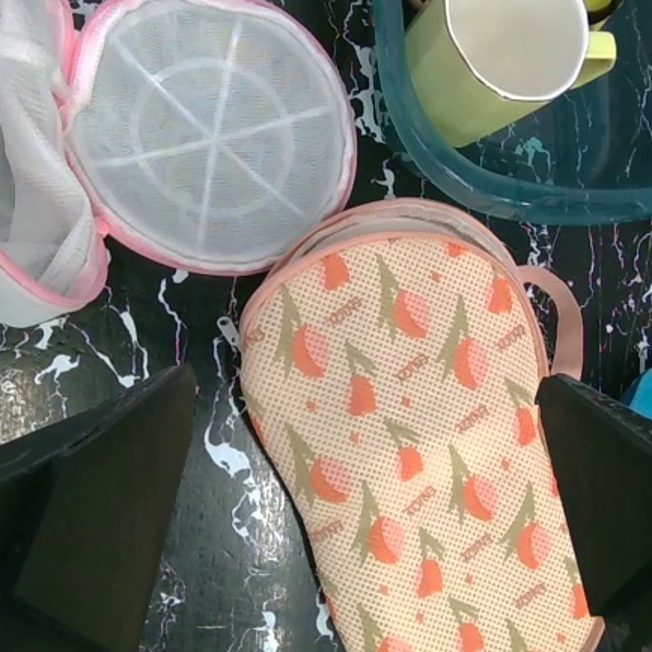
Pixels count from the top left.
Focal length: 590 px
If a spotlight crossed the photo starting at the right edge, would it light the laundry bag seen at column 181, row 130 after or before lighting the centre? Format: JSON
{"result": "after"}

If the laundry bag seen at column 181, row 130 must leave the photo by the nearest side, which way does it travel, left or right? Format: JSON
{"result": "left"}

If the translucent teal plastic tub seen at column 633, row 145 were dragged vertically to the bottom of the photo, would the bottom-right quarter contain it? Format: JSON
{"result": "yes"}

